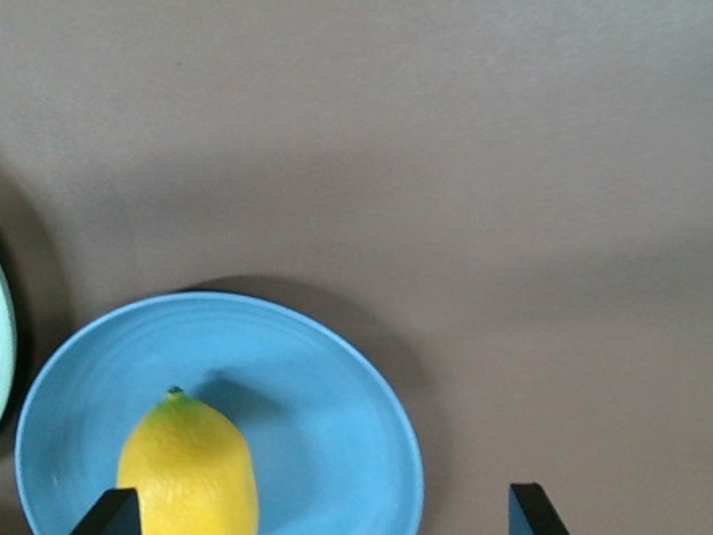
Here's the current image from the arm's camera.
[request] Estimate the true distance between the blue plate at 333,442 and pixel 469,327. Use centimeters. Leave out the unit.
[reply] 8.8
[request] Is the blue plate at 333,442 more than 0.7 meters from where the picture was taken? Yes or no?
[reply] No
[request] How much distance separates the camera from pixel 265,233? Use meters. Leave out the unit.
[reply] 0.296
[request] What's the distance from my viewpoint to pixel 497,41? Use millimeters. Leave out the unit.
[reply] 268
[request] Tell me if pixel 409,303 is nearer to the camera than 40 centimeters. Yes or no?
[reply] Yes
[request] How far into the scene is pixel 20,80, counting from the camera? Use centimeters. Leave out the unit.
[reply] 28.3
